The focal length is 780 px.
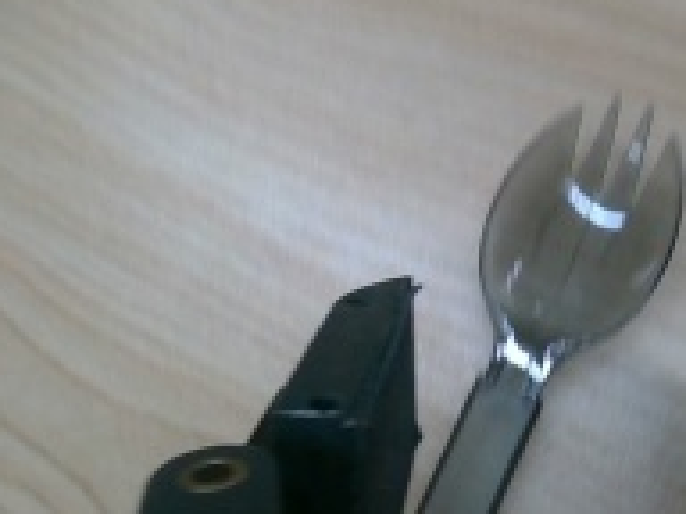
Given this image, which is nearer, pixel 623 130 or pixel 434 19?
pixel 623 130

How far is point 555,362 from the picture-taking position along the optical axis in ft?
0.40

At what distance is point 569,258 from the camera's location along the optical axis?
124mm

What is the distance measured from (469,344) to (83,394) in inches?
2.64

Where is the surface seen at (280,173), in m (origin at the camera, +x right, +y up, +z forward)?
(-0.011, 0.016, 0.152)

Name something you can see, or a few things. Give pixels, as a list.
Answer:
- clear plastic spork (573,244)

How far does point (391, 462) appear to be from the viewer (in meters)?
0.08

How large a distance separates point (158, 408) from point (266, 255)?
3.2cm

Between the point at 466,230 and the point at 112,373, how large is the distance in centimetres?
6.6

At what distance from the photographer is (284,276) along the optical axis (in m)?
0.14

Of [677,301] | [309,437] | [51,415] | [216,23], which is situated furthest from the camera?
[216,23]

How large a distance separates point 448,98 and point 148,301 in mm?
67

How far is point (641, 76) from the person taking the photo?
0.466 ft

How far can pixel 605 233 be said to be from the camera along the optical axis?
123 millimetres

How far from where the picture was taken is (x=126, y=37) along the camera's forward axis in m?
0.17

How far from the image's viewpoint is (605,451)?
11.8 centimetres

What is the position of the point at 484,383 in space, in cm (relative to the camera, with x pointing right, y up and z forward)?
(2.3, -2.1, 12.4)

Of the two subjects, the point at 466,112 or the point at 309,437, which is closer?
the point at 309,437
